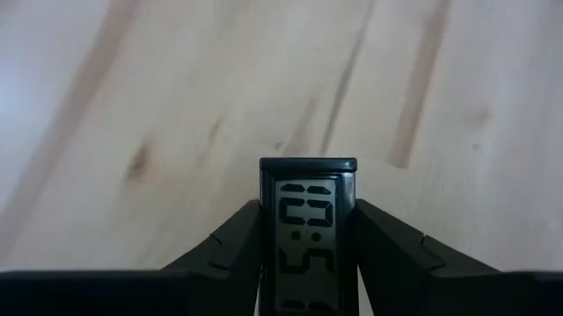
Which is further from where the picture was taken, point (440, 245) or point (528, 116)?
point (528, 116)

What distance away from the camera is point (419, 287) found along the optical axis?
6.1cm

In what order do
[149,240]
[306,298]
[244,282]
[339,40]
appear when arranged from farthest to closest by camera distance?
[339,40], [149,240], [306,298], [244,282]

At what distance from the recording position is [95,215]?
5.10 inches

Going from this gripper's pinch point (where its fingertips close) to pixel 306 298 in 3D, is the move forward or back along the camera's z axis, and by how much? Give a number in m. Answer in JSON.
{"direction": "back", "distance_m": 0.022}

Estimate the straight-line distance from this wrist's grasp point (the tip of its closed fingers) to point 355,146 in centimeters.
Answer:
5.2

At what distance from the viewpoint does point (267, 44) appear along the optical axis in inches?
5.95

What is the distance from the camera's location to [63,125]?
13.5 centimetres

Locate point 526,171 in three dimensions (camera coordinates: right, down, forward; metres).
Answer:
(0.130, 0.006, 0.150)

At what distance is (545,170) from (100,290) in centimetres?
20.1

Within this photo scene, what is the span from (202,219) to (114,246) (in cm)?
4.1

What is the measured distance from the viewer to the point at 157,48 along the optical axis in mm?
146

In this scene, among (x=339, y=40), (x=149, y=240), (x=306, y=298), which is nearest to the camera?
(x=306, y=298)

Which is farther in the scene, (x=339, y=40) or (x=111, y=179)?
(x=339, y=40)

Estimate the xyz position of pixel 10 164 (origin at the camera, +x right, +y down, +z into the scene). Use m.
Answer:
(-0.126, 0.002, 0.130)

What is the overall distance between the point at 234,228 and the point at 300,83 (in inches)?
3.71

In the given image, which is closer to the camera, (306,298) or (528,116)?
(306,298)

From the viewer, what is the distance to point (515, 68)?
0.161 meters

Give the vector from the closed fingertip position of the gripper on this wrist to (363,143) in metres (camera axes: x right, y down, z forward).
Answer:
(0.031, -0.028, 0.037)

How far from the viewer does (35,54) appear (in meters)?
0.140

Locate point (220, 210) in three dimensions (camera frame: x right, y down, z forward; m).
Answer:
(-0.030, 0.024, 0.135)

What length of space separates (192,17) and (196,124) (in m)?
0.059

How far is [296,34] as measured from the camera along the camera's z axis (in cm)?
15.4

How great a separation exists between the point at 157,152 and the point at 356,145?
9.8 cm

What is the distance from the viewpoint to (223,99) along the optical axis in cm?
14.4

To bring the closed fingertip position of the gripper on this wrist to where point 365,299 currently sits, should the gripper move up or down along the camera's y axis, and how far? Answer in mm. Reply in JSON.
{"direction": "down", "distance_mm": 44}
